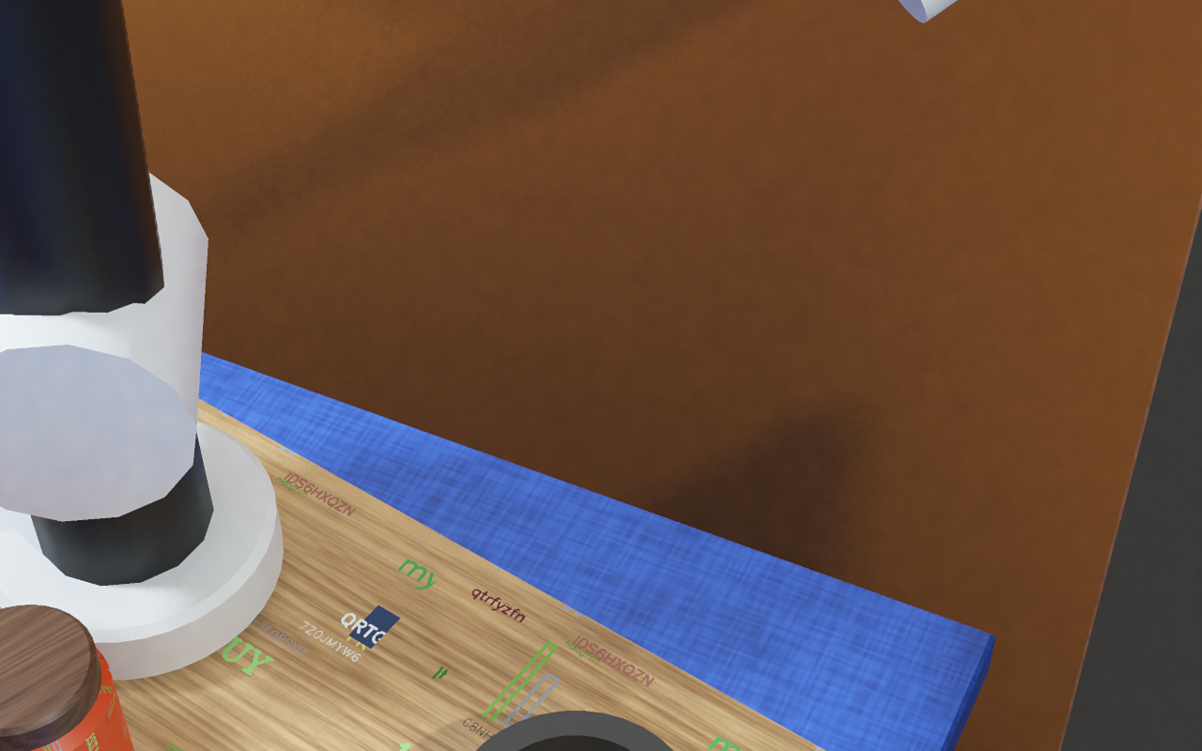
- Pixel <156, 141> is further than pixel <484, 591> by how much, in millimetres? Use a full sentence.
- Pixel <156, 141> is more remote from the camera than pixel <484, 591> by 512 mm.
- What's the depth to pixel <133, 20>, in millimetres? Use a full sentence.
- Pixel <133, 20> sits 1381 mm from the camera.
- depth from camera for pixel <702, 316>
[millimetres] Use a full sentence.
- Measured from the camera, pixel <702, 316> is 1327 mm away.
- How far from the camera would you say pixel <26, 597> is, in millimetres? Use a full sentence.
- The camera is separated from pixel <26, 597> by 901 mm.
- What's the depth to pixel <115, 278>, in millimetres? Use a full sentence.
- The camera sees pixel <115, 278> at a depth of 791 mm.
